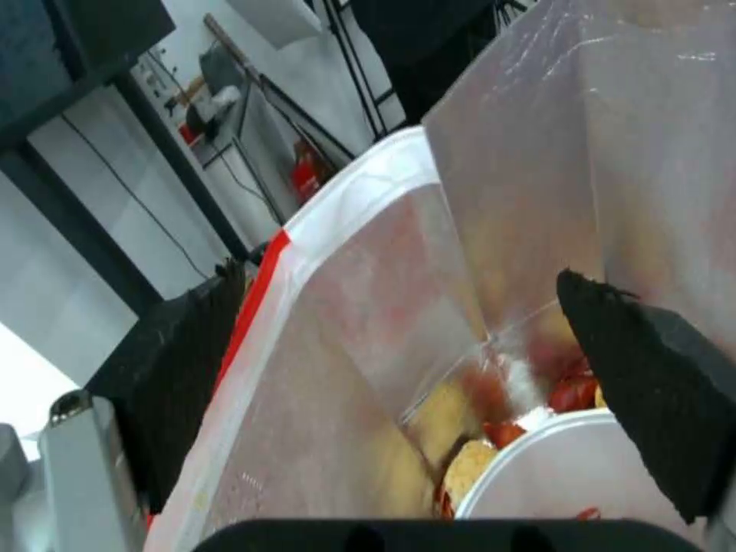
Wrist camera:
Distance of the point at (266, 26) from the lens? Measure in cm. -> 162.6 centimetres
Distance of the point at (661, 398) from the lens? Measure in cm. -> 8.2 centimetres
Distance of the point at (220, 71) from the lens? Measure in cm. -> 209.1 centimetres
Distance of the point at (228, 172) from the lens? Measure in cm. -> 163.0 centimetres
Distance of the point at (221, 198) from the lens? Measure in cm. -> 161.5 centimetres
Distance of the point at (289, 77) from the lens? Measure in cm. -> 259.5 centimetres
